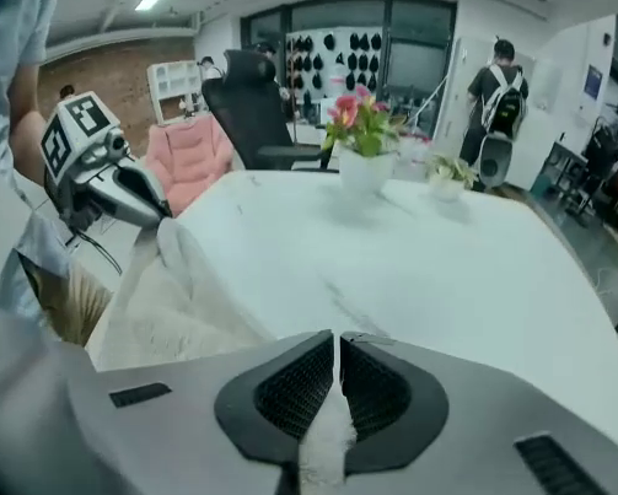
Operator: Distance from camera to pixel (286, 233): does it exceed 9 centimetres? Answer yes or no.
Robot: yes
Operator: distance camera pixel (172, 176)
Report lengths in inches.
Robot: 47 inches
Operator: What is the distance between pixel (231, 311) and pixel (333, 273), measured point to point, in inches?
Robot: 4 inches
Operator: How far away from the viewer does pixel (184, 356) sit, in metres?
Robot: 0.13 metres
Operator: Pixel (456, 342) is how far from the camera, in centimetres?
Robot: 12 centimetres
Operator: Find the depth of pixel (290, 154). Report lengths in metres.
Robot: 0.55 metres
